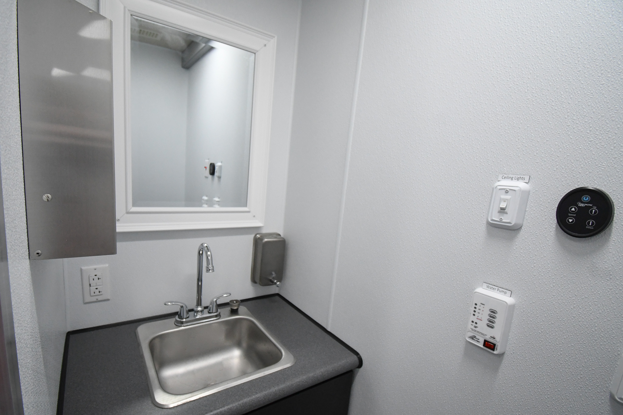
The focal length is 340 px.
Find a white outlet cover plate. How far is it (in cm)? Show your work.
Location: (104, 284)
Edges: (95, 302), (96, 265)
Size in the image = √((96 − 95)² + (302 − 265)²) = 37 px
Real size ≈ 11.0 cm
Depth = focal length × real size ÷ size in the image = 340 × 11.0 ÷ 37 = 101.1 cm
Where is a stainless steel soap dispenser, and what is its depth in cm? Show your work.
Location: (268, 259)
Edges: (266, 285), (269, 233)
Size in the image = √((269 − 266)² + (285 − 233)²) = 52 px
Real size ≈ 19.4 cm
Depth = focal length × real size ÷ size in the image = 340 × 19.4 ÷ 52 = 126.8 cm
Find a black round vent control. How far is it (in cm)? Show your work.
Location: (585, 212)
Edges: (555, 219), (614, 205)
Size in the image = √((614 − 555)² + (219 − 205)²) = 61 px
Real size ≈ 10.6 cm
Depth = focal length × real size ÷ size in the image = 340 × 10.6 ÷ 61 = 59.1 cm
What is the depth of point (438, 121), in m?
0.804
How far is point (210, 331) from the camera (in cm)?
112.0
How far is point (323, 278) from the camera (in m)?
1.127
